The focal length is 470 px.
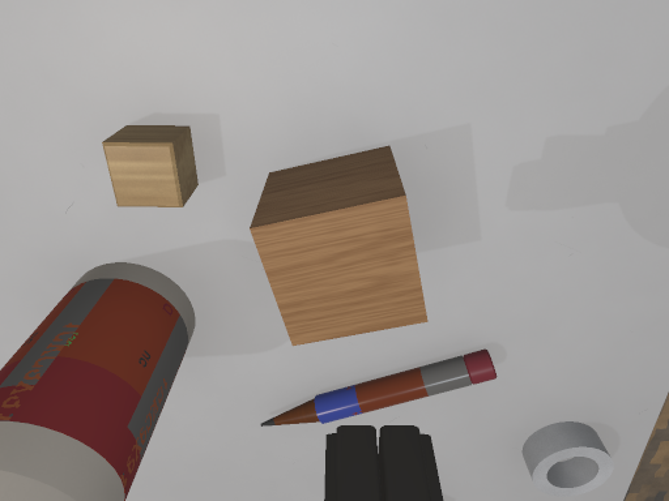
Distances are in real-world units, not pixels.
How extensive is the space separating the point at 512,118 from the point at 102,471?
21.2cm

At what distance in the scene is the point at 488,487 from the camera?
0.336 metres

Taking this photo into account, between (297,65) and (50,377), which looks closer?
(50,377)

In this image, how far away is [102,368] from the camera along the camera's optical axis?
18.5 cm

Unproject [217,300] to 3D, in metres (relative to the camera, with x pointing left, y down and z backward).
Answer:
(0.063, 0.027, -0.255)

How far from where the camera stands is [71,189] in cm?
22.3

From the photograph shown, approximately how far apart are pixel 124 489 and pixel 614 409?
11.10 inches

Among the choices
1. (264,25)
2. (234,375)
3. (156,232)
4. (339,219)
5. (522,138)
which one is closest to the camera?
(339,219)

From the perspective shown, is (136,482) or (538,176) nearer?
(538,176)

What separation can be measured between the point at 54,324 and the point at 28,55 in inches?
4.42

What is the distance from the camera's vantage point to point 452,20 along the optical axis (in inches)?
7.31

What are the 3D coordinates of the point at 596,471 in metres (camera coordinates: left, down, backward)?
(-0.167, 0.141, -0.299)

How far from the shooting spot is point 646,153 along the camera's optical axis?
8.37 inches

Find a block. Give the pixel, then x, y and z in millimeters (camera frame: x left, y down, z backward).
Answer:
(152,166), at (73, -34, -188)

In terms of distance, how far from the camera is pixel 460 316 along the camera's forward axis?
0.851 feet

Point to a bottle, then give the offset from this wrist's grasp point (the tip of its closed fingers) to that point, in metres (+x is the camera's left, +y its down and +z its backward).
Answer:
(92,386), offset (0.102, 0.000, -0.058)

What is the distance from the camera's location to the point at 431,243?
0.236m

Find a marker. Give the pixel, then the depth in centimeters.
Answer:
(392,390), 26.7 centimeters

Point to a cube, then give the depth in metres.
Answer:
(340, 247), 0.172 metres

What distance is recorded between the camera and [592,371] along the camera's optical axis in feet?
0.916

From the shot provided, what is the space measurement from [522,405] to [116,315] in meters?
0.240
